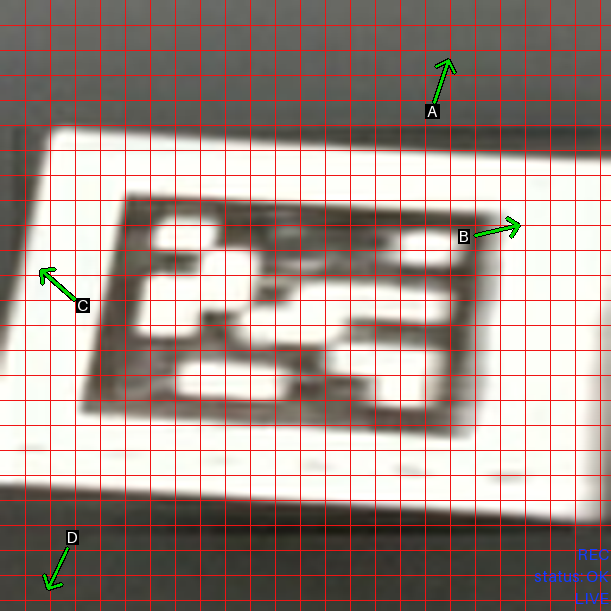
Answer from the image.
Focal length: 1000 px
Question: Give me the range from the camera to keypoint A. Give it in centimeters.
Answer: 12 centimetres

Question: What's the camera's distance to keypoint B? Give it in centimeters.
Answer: 9 centimetres

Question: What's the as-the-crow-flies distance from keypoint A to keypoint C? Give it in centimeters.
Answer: 4 centimetres

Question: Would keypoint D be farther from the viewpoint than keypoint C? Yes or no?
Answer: yes

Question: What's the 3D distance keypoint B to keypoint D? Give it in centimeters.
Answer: 6 centimetres

